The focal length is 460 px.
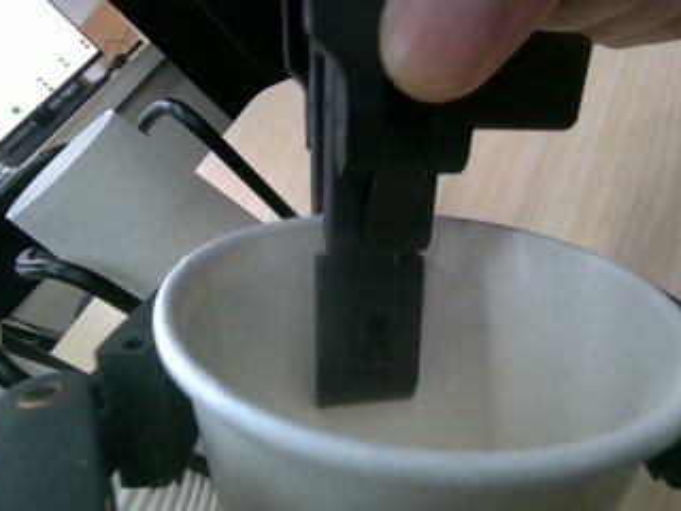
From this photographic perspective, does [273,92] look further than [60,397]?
Yes

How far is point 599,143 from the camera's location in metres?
0.219

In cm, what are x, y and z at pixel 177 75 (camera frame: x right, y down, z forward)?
(-57.3, -63.5, 163.7)

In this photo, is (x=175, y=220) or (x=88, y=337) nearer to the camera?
(x=175, y=220)

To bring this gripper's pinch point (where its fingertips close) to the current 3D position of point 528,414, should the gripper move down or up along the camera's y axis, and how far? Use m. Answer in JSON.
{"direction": "down", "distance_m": 0.024}

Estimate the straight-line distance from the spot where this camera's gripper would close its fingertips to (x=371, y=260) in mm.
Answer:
13

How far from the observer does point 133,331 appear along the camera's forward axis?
0.240 ft

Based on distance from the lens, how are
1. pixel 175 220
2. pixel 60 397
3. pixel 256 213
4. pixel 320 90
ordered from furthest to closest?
pixel 256 213 → pixel 175 220 → pixel 320 90 → pixel 60 397

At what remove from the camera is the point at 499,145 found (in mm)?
263

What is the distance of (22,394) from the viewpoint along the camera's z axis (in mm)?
63

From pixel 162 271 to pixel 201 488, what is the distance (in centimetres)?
9.2

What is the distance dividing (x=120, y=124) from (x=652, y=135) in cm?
22.3

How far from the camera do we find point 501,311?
95 millimetres

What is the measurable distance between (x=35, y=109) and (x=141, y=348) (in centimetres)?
191.4

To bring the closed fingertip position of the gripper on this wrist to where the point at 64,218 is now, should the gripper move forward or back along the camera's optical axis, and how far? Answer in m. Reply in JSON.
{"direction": "forward", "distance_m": 0.044}

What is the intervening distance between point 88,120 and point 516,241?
1.661 metres

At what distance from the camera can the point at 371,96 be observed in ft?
0.255

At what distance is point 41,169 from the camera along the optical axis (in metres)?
0.860

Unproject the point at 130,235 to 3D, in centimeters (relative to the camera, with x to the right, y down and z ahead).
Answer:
(-7.5, -0.7, 16.6)

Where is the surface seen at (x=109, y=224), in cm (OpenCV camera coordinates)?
(-8.0, -1.1, 16.2)

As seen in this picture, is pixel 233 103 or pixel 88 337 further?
pixel 233 103

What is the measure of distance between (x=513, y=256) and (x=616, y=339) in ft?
0.083

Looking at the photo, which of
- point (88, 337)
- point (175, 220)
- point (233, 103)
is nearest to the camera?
point (175, 220)

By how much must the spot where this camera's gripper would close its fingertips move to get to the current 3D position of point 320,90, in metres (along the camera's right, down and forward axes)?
(-0.017, -0.048, 0.000)

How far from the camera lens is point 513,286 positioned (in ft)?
0.310

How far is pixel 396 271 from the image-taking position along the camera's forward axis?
0.334ft

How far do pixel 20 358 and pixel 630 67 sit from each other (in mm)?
312
